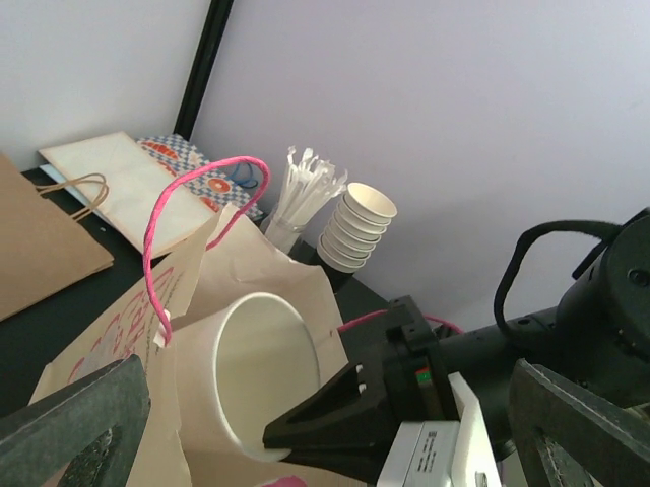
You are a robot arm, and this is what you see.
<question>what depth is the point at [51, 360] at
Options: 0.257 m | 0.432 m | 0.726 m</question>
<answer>0.432 m</answer>
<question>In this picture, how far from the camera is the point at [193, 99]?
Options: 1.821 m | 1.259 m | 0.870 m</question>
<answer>0.870 m</answer>
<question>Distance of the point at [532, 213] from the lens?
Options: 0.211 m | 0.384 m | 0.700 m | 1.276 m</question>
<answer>0.700 m</answer>
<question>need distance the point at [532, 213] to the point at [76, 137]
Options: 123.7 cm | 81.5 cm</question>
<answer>81.5 cm</answer>
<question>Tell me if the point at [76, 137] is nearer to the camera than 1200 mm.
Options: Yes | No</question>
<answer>Yes</answer>
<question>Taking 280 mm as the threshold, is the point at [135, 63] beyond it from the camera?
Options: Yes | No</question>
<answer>Yes</answer>
